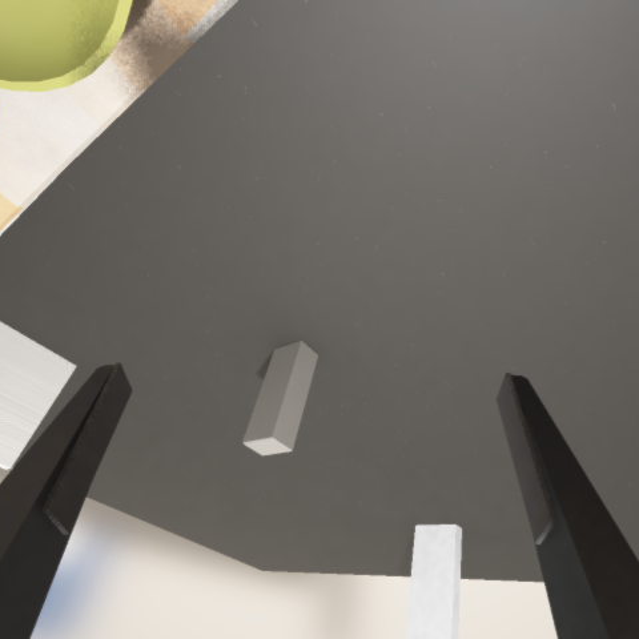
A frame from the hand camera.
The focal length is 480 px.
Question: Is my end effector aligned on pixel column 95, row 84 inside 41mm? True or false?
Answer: False.

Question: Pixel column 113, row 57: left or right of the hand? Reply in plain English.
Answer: That's left.

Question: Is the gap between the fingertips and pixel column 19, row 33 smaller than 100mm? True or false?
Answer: False.

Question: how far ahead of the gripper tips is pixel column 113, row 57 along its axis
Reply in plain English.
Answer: 119mm from the fingertips.

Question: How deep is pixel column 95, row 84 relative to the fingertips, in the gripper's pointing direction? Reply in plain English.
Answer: 123mm more.

